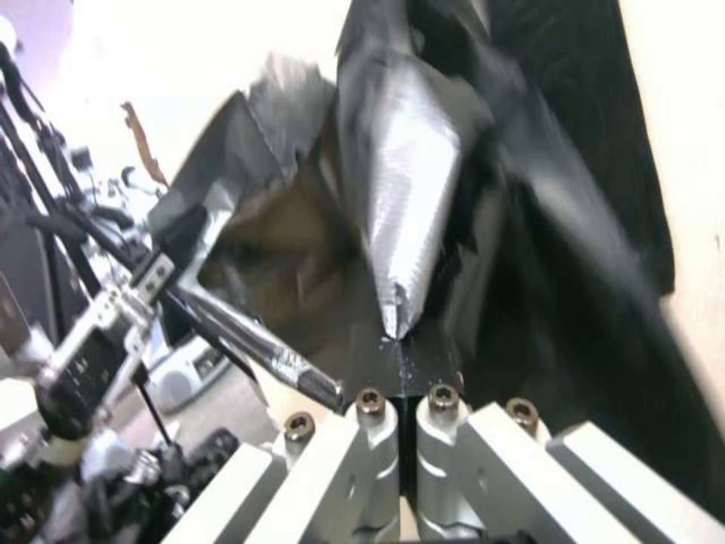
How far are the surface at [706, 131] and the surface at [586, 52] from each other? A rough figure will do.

Somewhere around 12 centimetres.

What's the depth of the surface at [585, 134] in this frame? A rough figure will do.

Roughly 34 centimetres from the viewpoint.

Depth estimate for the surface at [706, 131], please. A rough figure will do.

Maybe 32 centimetres.

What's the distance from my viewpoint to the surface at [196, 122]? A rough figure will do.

It's about 61 centimetres away.

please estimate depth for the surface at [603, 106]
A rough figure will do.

Roughly 32 centimetres.

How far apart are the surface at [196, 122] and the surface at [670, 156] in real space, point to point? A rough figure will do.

That's roughly 63 centimetres.

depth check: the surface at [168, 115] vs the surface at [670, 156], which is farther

The surface at [168, 115].

